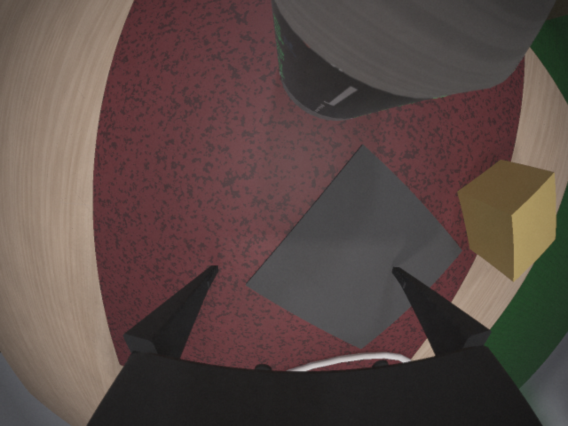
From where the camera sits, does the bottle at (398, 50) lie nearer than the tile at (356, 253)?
Yep.

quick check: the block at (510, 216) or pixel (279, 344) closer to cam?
The block at (510, 216) is nearer.

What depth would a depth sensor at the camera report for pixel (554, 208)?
Estimated at 8.0 cm.

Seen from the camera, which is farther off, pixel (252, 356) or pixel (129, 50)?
Pixel (252, 356) is the farther one.

